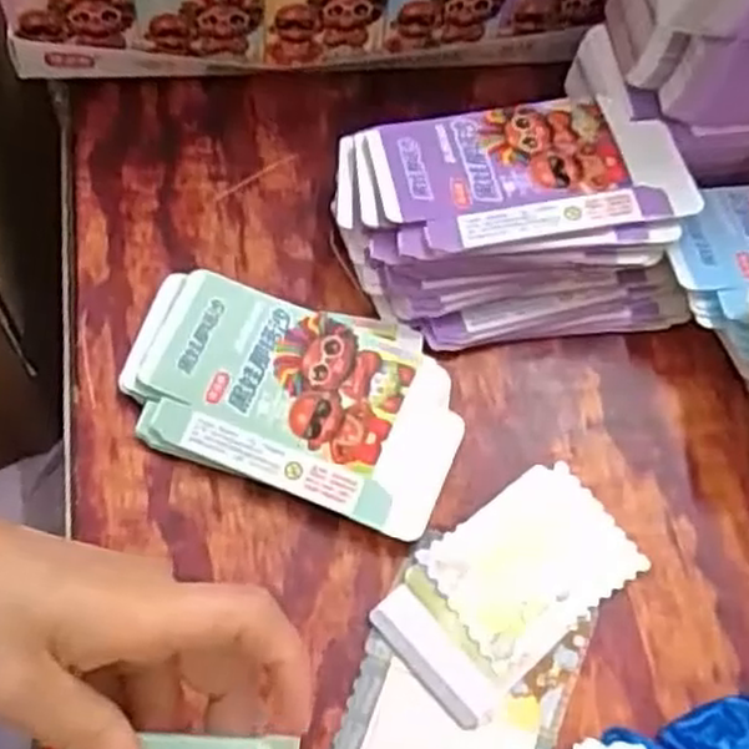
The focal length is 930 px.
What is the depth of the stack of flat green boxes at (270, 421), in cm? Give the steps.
Edges: (134, 340), (454, 459)
Actual size ≈ 16.1 cm
Size in pixels = √((454 - 134)² + (459 - 340)²) = 341 px
Depth = focal length · actual size / size in pixels = 930 · 16.1 / 341 = 43.9 cm
